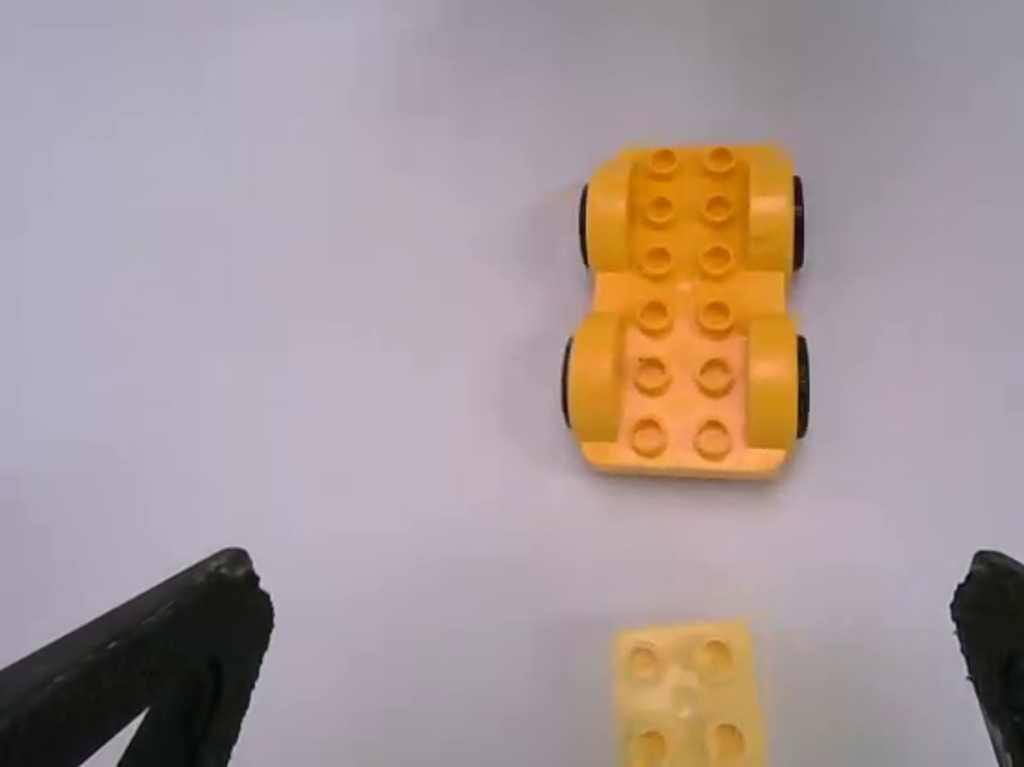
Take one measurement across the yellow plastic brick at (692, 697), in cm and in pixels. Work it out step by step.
True span: about 3.1 cm
Edges: (614, 702), (756, 693)
Span in the image = sqrt((756 - 614)^2 + (702 - 693)^2) = 142 px
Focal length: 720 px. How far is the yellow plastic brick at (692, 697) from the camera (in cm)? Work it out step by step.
Depth = focal length * true span / span in the image = 720 * 3.1 / 142 = 15.7 cm
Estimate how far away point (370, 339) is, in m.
0.227
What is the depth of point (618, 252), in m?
0.194
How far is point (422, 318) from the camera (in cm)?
22.6
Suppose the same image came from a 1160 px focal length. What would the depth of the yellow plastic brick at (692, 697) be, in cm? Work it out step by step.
Depth = focal length * true span / span in the image = 1160 * 3.1 / 142 = 25.3 cm
